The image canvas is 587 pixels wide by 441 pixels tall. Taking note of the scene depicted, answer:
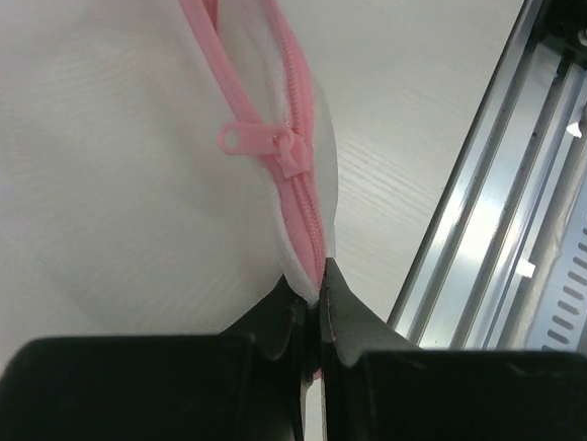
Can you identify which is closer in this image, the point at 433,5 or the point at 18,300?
the point at 18,300

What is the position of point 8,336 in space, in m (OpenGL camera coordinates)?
(-0.148, -0.060, -0.210)

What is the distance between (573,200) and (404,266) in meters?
0.137

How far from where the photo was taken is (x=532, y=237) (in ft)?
0.863

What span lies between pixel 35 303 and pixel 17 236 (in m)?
0.037

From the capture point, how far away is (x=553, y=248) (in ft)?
0.866

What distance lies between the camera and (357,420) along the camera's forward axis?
3.8cm

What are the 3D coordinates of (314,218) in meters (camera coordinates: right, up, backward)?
(0.006, 0.001, -0.107)

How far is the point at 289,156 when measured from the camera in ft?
0.328

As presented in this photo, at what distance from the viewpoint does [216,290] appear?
223 millimetres

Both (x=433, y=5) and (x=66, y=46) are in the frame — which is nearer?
(x=66, y=46)

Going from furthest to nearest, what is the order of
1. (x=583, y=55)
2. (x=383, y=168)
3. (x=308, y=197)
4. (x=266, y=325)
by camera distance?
(x=583, y=55) → (x=383, y=168) → (x=308, y=197) → (x=266, y=325)

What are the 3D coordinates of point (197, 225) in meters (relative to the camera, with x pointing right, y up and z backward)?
(-0.053, -0.003, -0.224)

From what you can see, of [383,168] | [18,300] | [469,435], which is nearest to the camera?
[469,435]

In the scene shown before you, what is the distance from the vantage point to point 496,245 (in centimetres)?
25.9

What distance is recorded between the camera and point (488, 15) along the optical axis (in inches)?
10.76

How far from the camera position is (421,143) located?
0.257 metres

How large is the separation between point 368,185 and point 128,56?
161 millimetres

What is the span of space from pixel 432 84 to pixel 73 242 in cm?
24.1

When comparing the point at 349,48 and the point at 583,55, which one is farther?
the point at 583,55

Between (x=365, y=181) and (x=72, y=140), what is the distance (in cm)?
17.0

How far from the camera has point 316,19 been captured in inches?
9.85

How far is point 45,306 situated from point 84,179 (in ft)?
0.230
